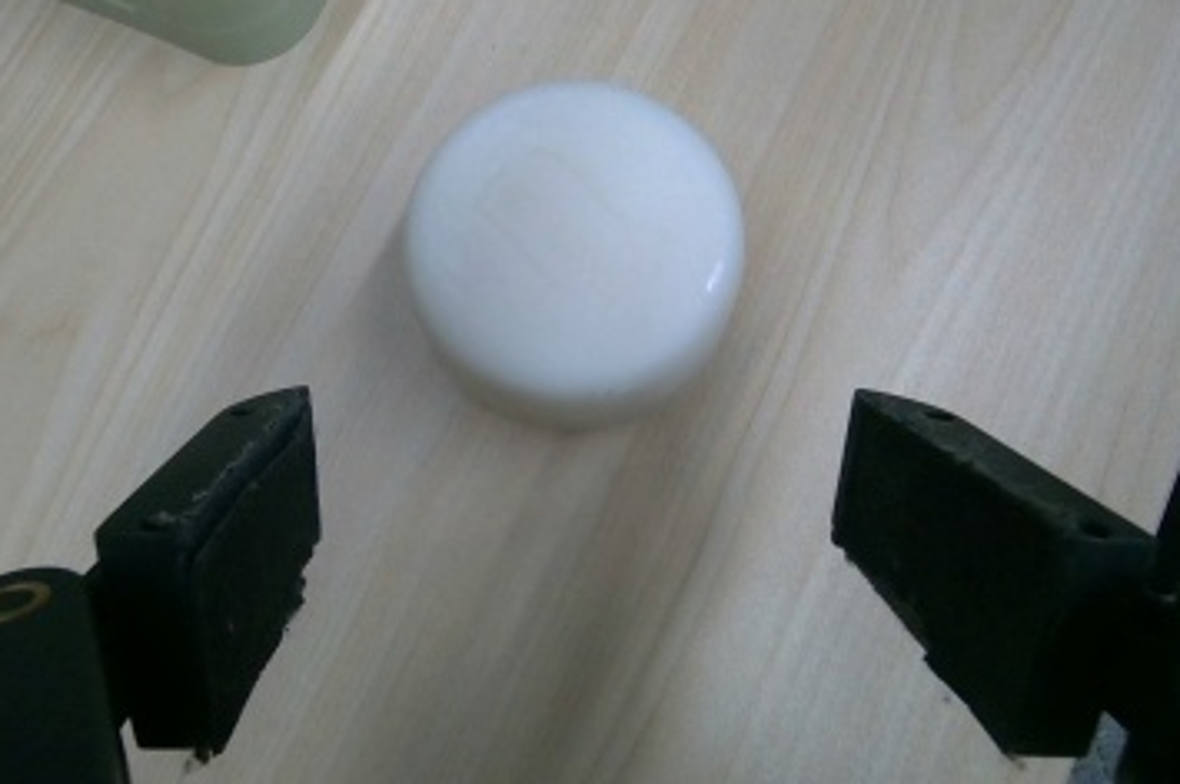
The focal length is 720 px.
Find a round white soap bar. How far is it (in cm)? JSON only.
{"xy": [576, 250], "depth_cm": 13.1}
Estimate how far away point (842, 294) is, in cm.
16.1
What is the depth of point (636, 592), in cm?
15.4
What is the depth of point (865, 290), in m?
0.16
